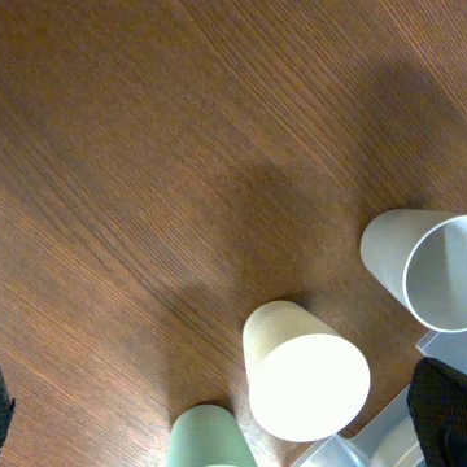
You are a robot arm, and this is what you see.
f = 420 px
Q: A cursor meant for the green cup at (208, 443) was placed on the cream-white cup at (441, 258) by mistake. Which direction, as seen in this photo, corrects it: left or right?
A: Left
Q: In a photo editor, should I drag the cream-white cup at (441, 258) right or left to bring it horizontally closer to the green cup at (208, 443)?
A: Left
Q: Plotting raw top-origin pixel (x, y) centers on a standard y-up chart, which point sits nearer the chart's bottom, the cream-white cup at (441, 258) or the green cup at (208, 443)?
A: The cream-white cup
